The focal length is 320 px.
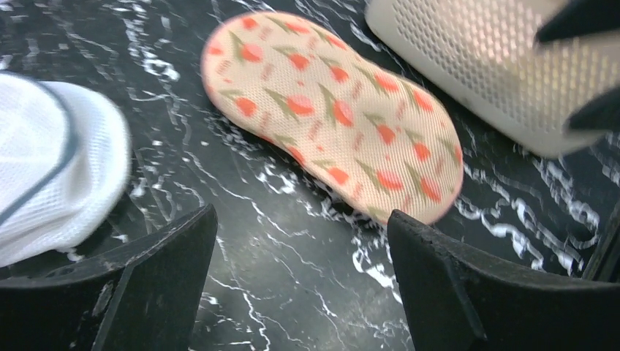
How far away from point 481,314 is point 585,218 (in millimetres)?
457

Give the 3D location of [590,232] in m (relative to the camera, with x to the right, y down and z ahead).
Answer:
(0.359, 0.067, 0.391)

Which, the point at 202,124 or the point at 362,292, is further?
the point at 202,124

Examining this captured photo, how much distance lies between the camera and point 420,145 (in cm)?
34.2

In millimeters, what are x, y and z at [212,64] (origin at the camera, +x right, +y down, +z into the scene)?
(-95, -118, 326)

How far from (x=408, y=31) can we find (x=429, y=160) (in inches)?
6.98

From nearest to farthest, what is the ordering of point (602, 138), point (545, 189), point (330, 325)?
point (330, 325), point (545, 189), point (602, 138)

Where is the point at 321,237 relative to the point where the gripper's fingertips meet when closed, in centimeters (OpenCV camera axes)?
(2.0, 4.2, 18.0)

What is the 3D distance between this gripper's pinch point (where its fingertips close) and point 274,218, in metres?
0.182

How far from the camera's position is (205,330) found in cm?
27.9

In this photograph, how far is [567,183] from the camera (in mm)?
413

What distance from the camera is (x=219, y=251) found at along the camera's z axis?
1.002 feet

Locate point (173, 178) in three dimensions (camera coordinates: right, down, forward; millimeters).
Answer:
(-134, 0, 324)

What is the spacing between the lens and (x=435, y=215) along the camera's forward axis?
0.319 metres

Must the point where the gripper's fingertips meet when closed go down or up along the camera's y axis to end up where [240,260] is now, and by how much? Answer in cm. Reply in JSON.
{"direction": "down", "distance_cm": 6.1}

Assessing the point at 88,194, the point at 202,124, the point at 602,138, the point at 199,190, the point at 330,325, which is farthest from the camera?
the point at 602,138

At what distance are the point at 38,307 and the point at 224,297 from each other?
0.257 m

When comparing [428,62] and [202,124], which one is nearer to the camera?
[202,124]

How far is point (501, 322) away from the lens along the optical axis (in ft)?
0.207

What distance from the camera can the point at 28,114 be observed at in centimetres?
27.6

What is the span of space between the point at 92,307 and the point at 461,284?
85 mm

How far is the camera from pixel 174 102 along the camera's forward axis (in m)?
0.355

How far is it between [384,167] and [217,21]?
0.287 metres

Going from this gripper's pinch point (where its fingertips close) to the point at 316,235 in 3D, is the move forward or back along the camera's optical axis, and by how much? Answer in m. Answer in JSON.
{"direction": "forward", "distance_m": 0.180}

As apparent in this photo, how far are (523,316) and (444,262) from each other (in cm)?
3.2

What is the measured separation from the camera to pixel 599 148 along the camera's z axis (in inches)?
17.57

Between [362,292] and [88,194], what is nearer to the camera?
[88,194]
